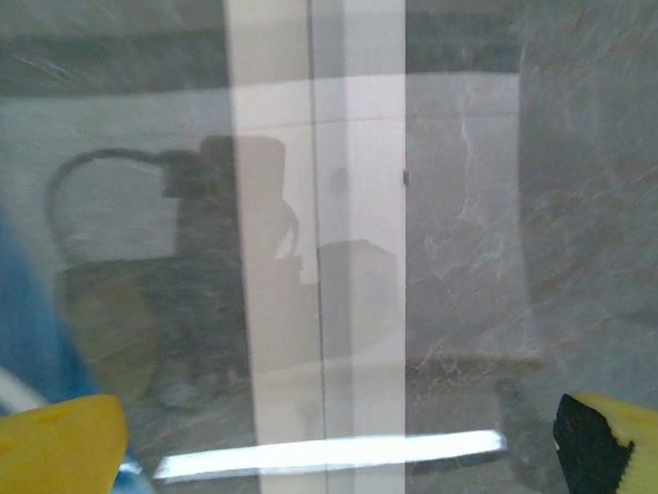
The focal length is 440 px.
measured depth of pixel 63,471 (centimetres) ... 7.6
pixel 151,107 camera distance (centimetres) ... 12.3
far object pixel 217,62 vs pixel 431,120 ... pixel 431,120
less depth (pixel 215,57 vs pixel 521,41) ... pixel 215,57
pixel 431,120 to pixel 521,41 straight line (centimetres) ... 5.0
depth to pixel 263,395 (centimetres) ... 14.8
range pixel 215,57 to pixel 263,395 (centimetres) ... 10.7
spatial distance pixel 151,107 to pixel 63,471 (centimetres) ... 9.1
